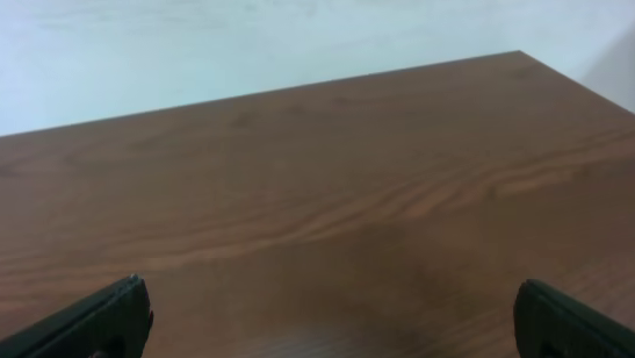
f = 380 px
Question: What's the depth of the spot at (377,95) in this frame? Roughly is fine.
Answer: around 605 mm

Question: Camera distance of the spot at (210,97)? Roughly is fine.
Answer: around 653 mm

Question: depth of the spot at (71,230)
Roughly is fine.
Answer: around 423 mm

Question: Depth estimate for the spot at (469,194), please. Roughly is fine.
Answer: around 415 mm

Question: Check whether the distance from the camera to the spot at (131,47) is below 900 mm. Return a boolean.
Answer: true

